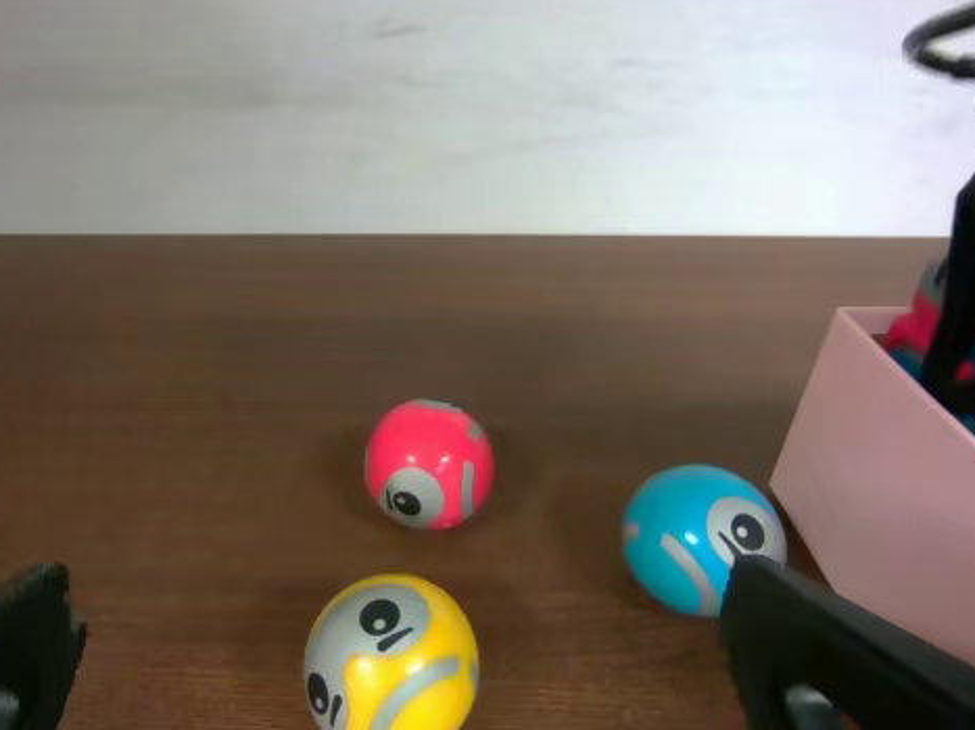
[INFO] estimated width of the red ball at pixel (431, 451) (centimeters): 5.5
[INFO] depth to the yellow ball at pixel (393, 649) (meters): 0.203
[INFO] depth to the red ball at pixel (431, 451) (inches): 11.4
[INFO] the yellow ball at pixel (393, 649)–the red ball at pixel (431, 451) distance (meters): 0.101
